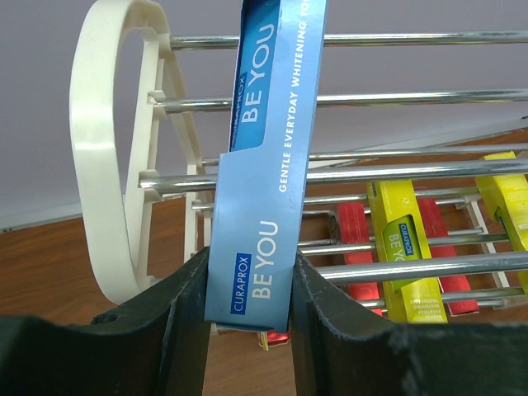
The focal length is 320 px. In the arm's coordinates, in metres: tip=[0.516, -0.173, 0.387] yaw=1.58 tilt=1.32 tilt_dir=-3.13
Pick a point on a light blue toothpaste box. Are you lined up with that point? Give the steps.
Light blue toothpaste box: pixel (267, 157)
Where the gripper would land if lowered straight down: (251, 253)
Offset right in the picture ≈ 0.006 m
Offset up in the picture ≈ 0.026 m
Picture right, in the arm's axes = (cos(yaw), sin(yaw)) = (cos(1.58), sin(1.58)) = (-0.009, 1.000)
Picture up, in the arm's axes = (-sin(yaw), cos(yaw)) = (-1.000, -0.009)
Move = offset right · picture right + offset up · picture up = 0.006 · (-0.009, 1.000) + 0.026 · (-1.000, -0.009) = (-0.026, 0.006) m
Target = tip + move = (0.516, -0.173) + (-0.026, 0.006) = (0.490, -0.167) m
Distance to move = √((-0.026)² + 0.006²) = 0.027 m
Lined up (within 0.02 m)? 0.027 ≥ 0.02, so no
